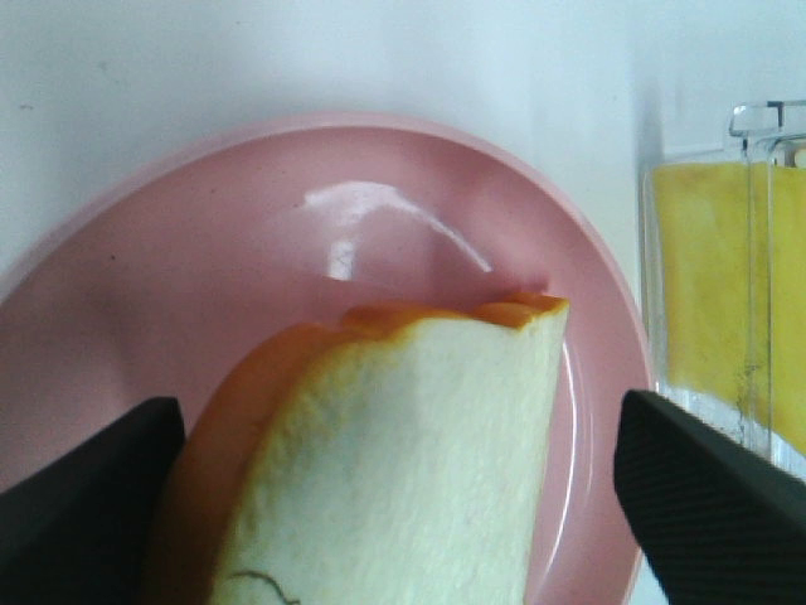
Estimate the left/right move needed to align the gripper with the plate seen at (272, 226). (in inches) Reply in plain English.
Seen from the wrist camera, the plate seen at (272, 226) is offset from the fingertips by 1.2 inches left.
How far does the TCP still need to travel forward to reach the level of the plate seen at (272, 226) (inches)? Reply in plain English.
In the gripper's forward direction, the gap from the tips to the plate seen at (272, 226) measures 2.0 inches.
